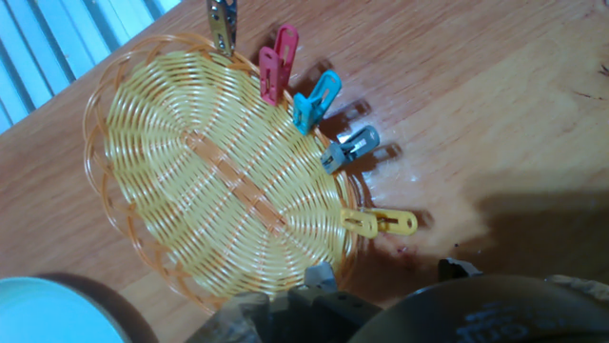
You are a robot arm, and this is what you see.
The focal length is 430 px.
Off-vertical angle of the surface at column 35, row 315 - 86°
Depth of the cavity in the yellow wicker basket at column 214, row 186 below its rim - 3 centimetres
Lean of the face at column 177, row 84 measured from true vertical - 59°
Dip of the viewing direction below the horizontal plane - 77°
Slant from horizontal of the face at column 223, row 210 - 5°
